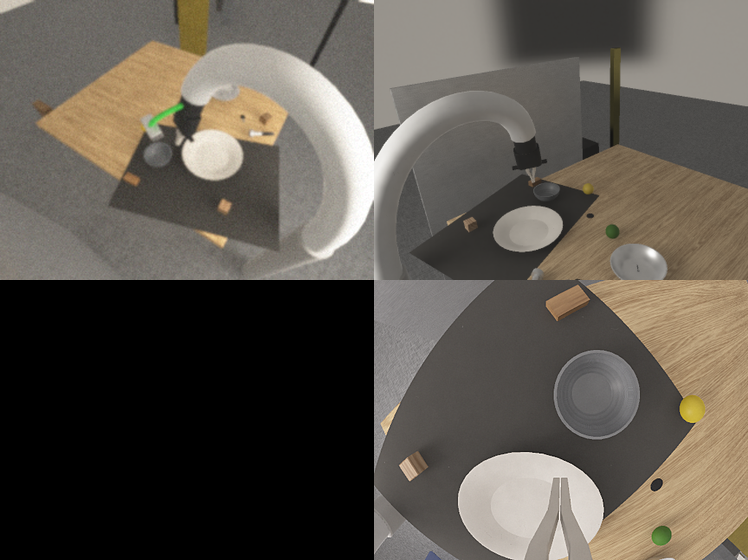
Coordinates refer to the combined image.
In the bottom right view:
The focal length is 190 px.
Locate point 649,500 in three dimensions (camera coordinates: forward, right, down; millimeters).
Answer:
(264, 148, 134)

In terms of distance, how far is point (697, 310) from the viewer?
0.209m

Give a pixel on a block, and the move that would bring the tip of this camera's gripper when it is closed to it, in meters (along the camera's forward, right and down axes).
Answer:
(567,302), offset (0.060, 0.008, -0.178)

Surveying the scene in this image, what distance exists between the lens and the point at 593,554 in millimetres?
280

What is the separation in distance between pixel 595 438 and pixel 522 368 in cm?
11.6

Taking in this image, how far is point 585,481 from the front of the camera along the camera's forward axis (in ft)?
0.725

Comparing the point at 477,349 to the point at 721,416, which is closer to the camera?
the point at 477,349

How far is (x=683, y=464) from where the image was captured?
25.7 cm

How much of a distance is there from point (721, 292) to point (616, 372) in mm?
322

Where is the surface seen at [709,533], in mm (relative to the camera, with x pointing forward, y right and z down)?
(318, 405, 311)

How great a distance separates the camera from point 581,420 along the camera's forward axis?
0.706 ft

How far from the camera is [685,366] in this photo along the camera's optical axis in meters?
0.225

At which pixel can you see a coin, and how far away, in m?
[656,484], 0.256 m

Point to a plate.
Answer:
[521, 500]

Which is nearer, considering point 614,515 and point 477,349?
point 477,349

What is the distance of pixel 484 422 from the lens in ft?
0.718

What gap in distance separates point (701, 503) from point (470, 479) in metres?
0.431

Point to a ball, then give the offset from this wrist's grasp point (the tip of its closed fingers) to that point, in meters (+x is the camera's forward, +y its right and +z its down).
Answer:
(692, 408), offset (0.079, 0.174, -0.059)

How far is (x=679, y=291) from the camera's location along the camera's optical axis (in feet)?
0.660

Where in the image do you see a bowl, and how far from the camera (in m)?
[596,394], 0.219 m

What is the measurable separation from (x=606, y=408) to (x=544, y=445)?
9.0 centimetres
